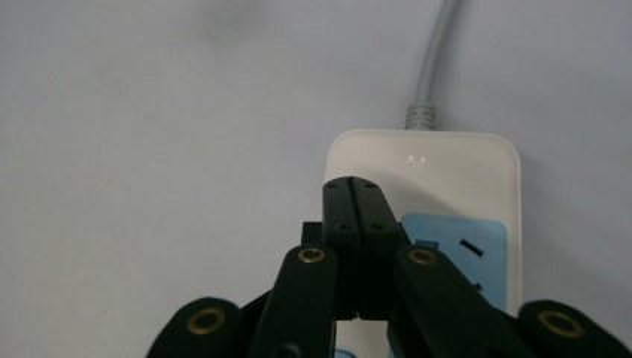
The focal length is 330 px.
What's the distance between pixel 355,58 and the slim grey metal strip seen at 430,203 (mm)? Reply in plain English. I can't tell, because I don't see any slim grey metal strip.
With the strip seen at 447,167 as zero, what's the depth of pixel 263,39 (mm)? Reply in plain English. 79 millimeters behind.
